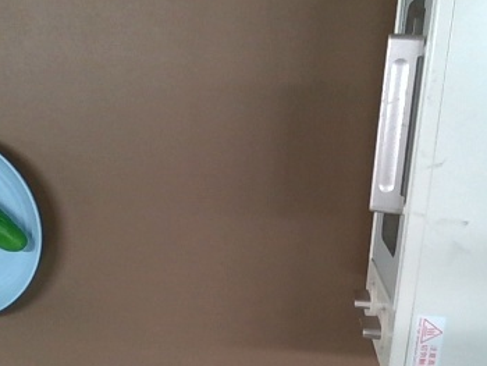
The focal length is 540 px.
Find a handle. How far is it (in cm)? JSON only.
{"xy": [402, 49], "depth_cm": 39.4}
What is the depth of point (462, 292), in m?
0.421
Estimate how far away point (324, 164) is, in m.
0.606
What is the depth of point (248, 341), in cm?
66.4
